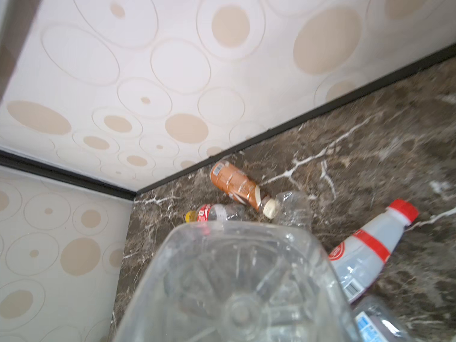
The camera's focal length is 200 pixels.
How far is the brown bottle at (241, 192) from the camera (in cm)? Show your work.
True span ≈ 5.0 cm
Endpoints: (236, 200), (252, 180)
Apparent span = √((252 - 236)² + (200 - 180)²) = 26 px
Distance from the camera = focal length · true span / apparent span = 200 · 5.0 / 26 = 38.5 cm
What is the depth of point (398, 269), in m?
0.265
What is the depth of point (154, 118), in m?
0.466
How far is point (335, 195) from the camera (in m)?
0.340
